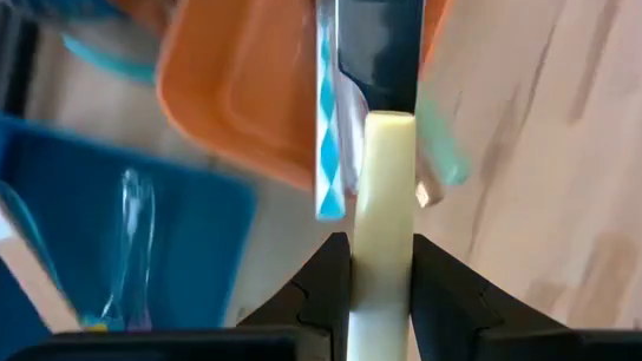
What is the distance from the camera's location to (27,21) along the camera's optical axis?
277mm

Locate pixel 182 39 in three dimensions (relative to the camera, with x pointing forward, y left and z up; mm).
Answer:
(209, 74, 75)

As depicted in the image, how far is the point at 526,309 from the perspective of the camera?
6.2 centimetres

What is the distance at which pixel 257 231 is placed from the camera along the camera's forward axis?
0.971ft

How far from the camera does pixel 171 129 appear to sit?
28.9 centimetres

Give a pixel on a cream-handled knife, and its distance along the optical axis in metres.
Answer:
(378,204), 0.091 metres

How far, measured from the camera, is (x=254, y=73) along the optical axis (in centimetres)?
27.9

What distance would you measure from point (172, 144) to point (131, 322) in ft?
0.457

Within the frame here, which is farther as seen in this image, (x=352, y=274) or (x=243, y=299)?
(x=243, y=299)

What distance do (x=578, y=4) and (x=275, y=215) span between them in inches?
11.24

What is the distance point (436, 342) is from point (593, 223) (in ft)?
0.983

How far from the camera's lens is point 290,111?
0.928 ft

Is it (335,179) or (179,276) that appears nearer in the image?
(335,179)

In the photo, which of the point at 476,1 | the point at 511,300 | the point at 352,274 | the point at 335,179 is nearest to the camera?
the point at 511,300

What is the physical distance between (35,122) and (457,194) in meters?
0.316

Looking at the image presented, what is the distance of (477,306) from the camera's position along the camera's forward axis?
64 mm

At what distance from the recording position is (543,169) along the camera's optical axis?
294mm

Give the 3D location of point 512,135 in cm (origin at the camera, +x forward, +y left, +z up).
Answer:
(29.1, -15.1, 3.6)
